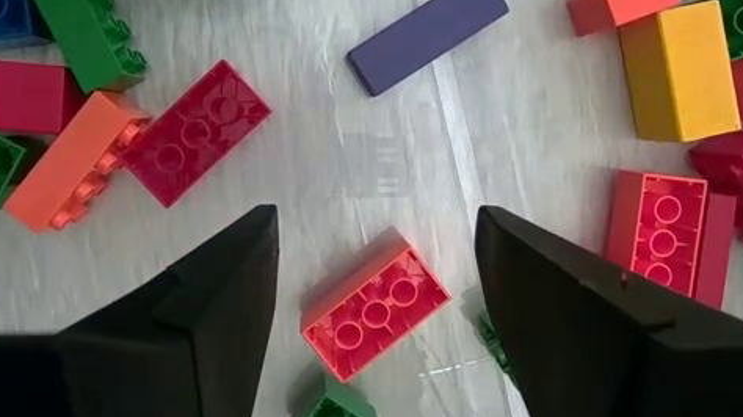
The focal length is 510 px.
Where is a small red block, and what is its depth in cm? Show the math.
Pixel: (373, 306)
Endpoints: (314, 347), (422, 261)
Apparent size = sqrt((422 - 314)^2 + (347 - 261)^2) = 138 px
Physical size: about 6.4 cm
Distance from the camera = focal length * physical size / apparent size = 510 * 6.4 / 138 = 23.7 cm
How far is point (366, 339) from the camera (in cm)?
23.5
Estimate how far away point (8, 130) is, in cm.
21.5
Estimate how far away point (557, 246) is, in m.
0.083
